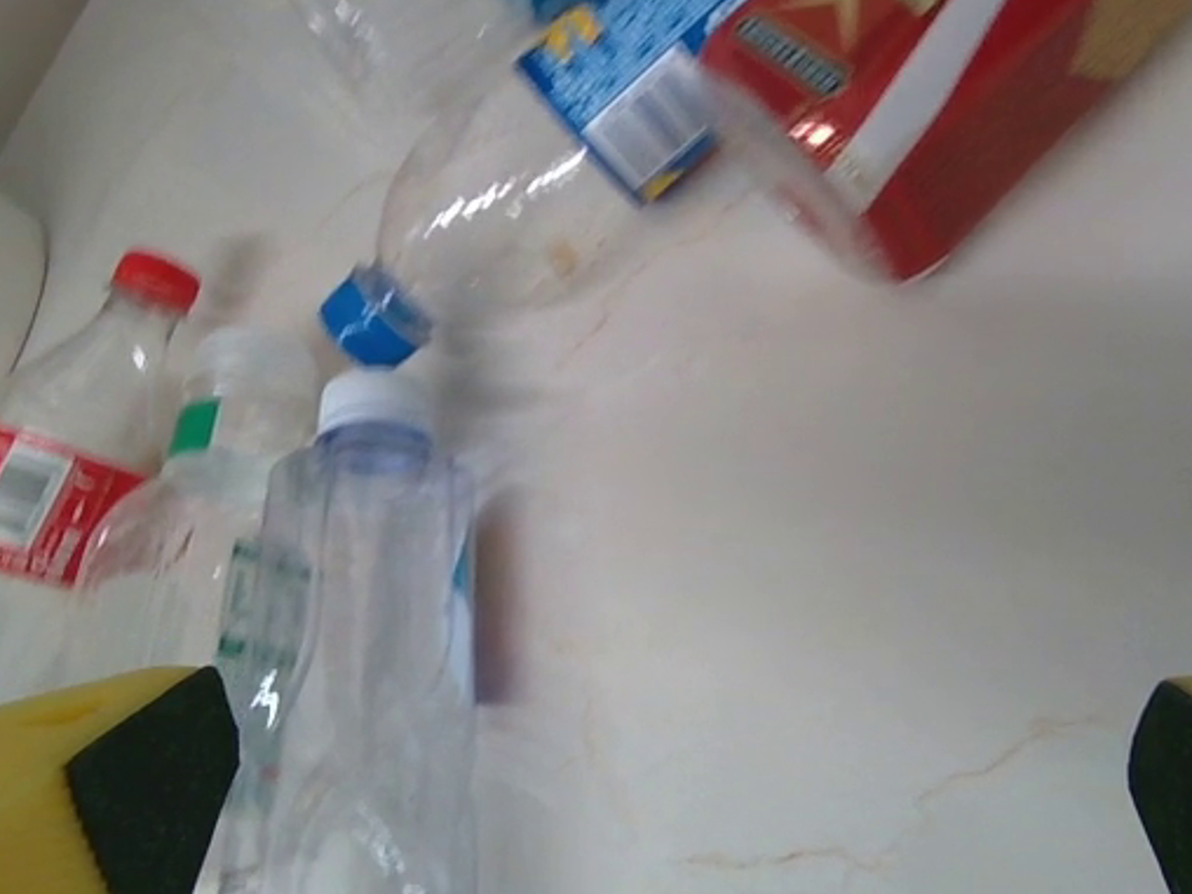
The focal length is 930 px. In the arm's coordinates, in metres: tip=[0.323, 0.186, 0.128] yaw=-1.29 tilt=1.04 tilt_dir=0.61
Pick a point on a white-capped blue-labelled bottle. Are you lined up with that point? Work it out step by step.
White-capped blue-labelled bottle: at (374, 822)
Going straight down, the gripper lands at: (949, 796)
Gap right in the picture ≈ -0.124 m
Gap up in the picture ≈ -0.005 m
Picture right, in the arm's axes = (cos(yaw), sin(yaw)) = (cos(-1.29), sin(-1.29)) = (0.277, -0.961)
Picture up, in the arm's axes = (-sin(yaw), cos(yaw)) = (0.961, 0.277)
Move = gap right * picture right + gap up * picture up = -0.124 * (0.277, -0.961) + (-0.005) * (0.961, 0.277) = (-0.039, 0.118) m
Goal = tip + move = (0.323, 0.186) + (-0.039, 0.118) = (0.284, 0.304) m
Length of the move = sqrt((-0.039)^2 + 0.118^2) = 0.124 m
Lined up (within 0.02 m)? 0.124 >= 0.02, so no
